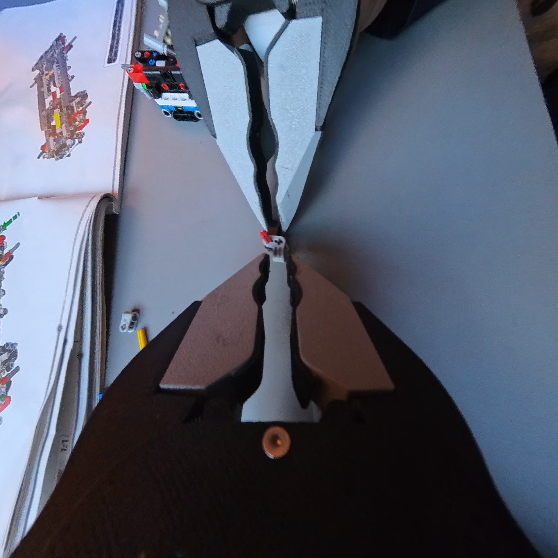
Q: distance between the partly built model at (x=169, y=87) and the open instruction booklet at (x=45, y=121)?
Looks like 5.9 inches.
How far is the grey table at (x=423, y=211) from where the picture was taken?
Maybe 6.2 inches.
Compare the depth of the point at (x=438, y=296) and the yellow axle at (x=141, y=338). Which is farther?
The yellow axle at (x=141, y=338) is further.
